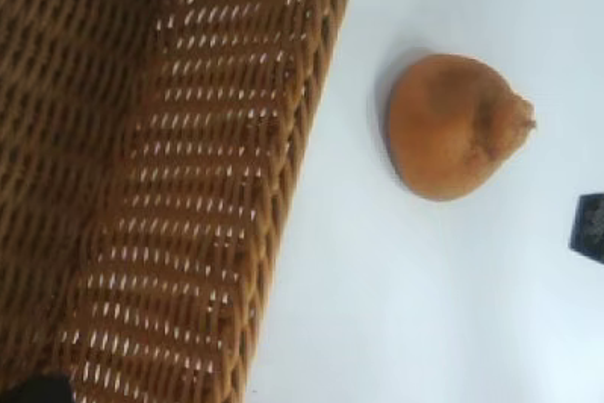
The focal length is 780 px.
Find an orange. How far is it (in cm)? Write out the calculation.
Position in the image: (451, 126)
Endpoints: (397, 173), (497, 72)
Size in pixels = √((497 − 397)² + (173 − 72)²) = 142 px
Actual size ≈ 8.3 cm
Distance from the camera = focal length × actual size / size in pixels = 780 × 8.3 / 142 = 45.6 cm
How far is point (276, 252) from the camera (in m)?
0.271
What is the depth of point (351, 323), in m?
0.444
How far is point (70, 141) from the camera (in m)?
0.296
